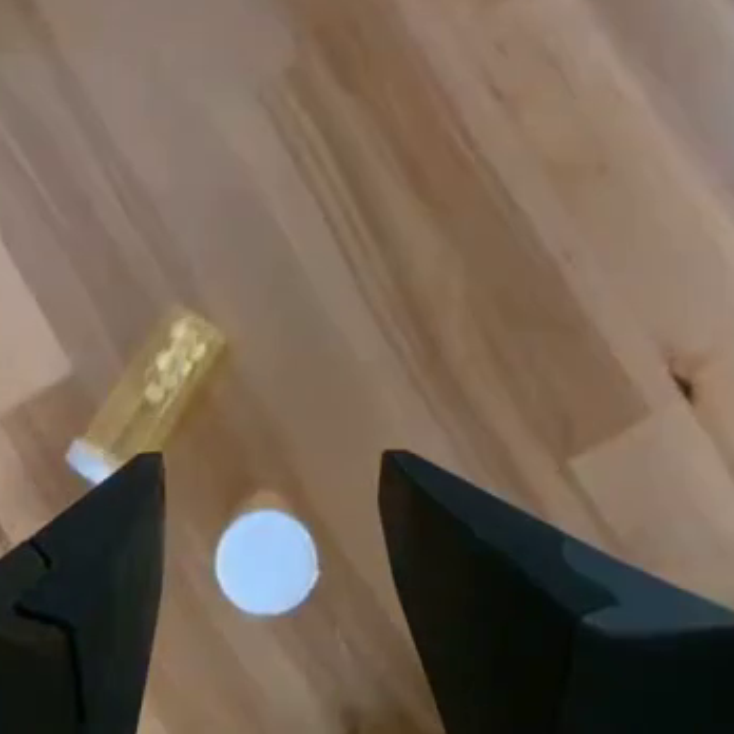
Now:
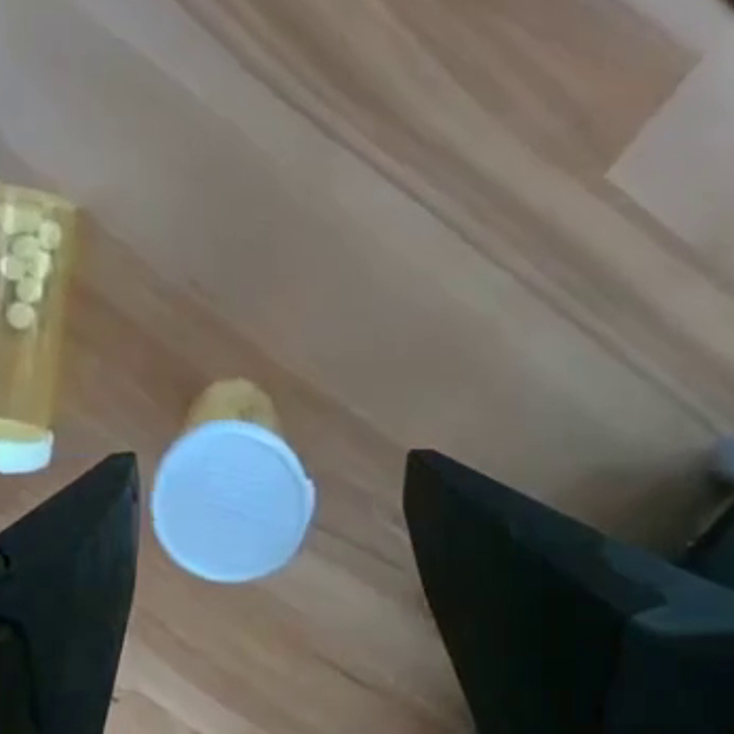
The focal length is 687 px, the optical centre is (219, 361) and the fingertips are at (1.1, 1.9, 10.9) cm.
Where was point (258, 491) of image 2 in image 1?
[284, 555]
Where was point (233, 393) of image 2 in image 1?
[274, 500]
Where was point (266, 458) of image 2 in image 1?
[294, 535]
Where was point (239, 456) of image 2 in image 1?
[277, 531]
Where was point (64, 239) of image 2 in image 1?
[205, 358]
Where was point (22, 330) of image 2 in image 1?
[152, 403]
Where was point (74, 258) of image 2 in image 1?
[206, 372]
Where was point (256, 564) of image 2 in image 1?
[271, 601]
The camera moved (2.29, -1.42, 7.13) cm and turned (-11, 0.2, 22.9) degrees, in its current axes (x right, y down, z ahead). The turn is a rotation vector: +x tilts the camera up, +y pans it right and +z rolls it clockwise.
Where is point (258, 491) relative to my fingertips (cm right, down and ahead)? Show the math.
Match in image 1: (284, 555)
Lens distortion: small
Without the rotation = (284, 555) rotated by (11, -0.2, -22.9) degrees = (322, 383)
Parallax in y = 383 - 491 = -108 px
Pixels from centre = 383 - 361 = 22 px
Depth = (focal length × move down - pixels from centre × move ahead) / parallax = (687 × (-1.42) - 22 × 7.13) / (-108) = (-975.54 - 156.86) / (-108) = -1132.4 / (-108) = 10.5 cm
Right of the camera = (x - centre x) × depth / focal length = (258 - 219) × 10.5 / 687 = 0.6 cm
Down from the camera = (y - centre y) × depth / focal length = (491 - 361) × 10.5 / 687 = 2.0 cm
Offset = (right, down, depth) - fingertips = (0.6, 2.0, 10.5) - (1.1, 1.9, 10.9) = (-0.5, 0.1, -0.4) cm
Between the fingers? yes
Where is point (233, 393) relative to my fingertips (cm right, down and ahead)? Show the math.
Match in image 1: (274, 500)
Lens distortion: small
Without the rotation = (274, 500) rotated by (11, -0.2, -22.9) degrees = (294, 339)
Parallax in x = 294 - 233 = 61 px
Pixels from centre = 294 - 219 = 75 px
Depth = (focal length × move right - pixels from centre × move ahead) / parallax = (687 × 2.29 - 75 × 7.13) / 61 = (1573.23 - 534.75) / 61 = 1038.48 / 61 = 17.0 cm
Right of the camera = (x - centre x) × depth / focal length = (233 - 219) × 17.0 / 687 = 0.3 cm
Down from the camera = (y - centre y) × depth / focal length = (393 - 361) × 17.0 / 687 = 0.8 cm
Offset = (right, down, depth) - fingertips = (0.3, 0.8, 17.0) - (1.1, 1.9, 10.9) = (-0.8, -1.1, 6.1) cm
Between the fingers? no
